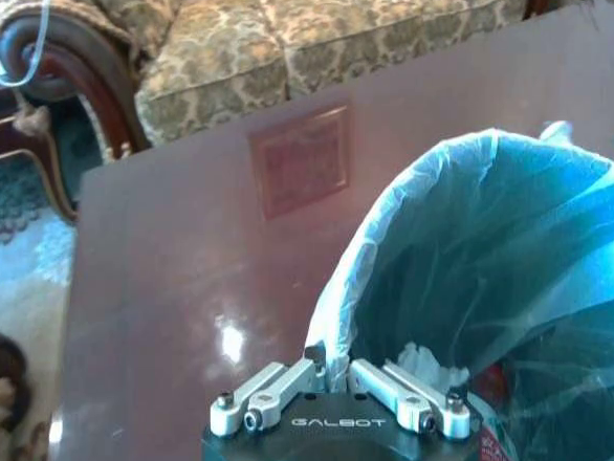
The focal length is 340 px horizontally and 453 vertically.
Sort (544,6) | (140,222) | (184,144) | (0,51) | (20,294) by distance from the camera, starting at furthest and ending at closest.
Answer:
(544,6), (20,294), (0,51), (184,144), (140,222)

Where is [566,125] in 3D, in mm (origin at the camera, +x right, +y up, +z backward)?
(532, 162, -691)

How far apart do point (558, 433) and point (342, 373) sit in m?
0.205

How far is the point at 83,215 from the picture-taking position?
0.714 metres

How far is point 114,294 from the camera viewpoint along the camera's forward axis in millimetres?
598

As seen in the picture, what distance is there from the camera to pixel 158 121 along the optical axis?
1.170 m

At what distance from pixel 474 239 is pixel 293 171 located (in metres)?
0.515

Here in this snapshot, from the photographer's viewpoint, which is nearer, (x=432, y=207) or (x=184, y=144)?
(x=432, y=207)

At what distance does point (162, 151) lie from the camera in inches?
32.90

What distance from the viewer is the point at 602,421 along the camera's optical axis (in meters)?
0.243

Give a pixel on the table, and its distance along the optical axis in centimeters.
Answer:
[171, 270], 61.9 centimeters

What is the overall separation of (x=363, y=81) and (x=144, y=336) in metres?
0.731

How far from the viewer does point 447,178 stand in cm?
24.1

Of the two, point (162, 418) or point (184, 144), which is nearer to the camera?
point (162, 418)

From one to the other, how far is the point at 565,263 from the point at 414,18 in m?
1.221

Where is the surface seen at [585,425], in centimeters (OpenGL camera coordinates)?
(21.1, -11.1, -25.1)

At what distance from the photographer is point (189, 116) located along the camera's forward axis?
1187mm

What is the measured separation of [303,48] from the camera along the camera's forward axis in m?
1.215
